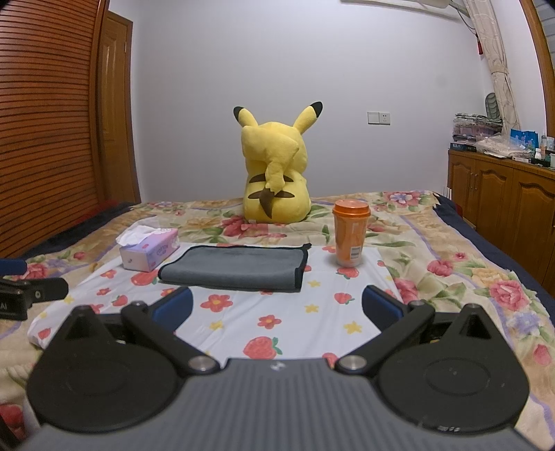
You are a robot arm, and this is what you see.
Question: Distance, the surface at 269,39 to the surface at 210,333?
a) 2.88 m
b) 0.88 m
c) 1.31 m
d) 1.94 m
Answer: d

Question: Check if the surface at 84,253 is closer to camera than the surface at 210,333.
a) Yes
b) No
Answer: b

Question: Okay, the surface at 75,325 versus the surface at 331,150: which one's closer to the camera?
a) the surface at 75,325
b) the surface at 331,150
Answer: a

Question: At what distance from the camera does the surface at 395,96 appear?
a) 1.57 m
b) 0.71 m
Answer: a

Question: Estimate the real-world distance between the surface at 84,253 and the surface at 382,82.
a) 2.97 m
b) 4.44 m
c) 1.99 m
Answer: c

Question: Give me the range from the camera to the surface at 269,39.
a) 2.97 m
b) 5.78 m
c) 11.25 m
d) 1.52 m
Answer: d

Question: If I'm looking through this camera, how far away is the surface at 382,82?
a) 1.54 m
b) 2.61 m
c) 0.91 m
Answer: a

